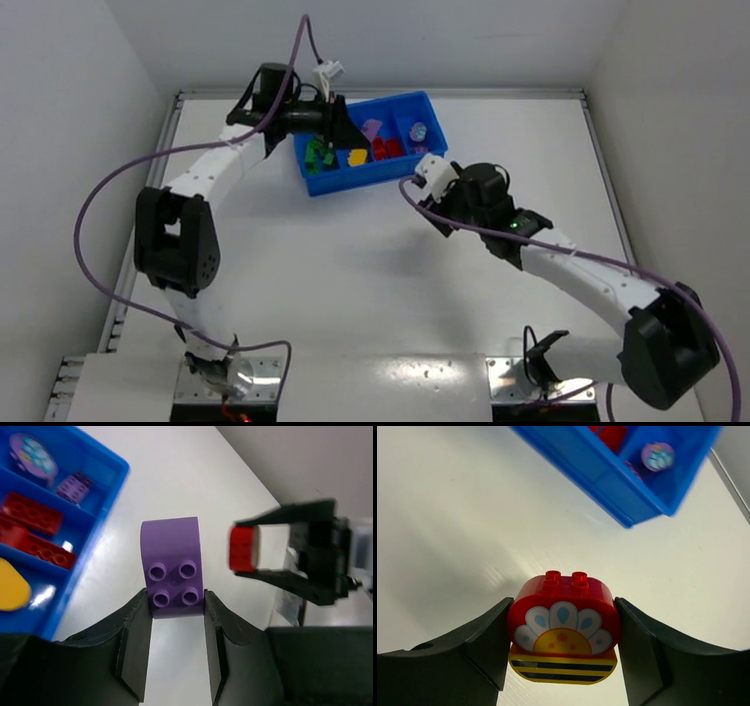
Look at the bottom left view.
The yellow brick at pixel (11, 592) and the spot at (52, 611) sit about 5.7 centimetres from each other.
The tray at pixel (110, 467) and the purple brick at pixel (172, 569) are 26.3 centimetres apart.
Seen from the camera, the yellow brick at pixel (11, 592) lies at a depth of 25.0 centimetres.
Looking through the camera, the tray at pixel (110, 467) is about 32.7 centimetres away.
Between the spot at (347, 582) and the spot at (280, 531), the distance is 47.6 centimetres.
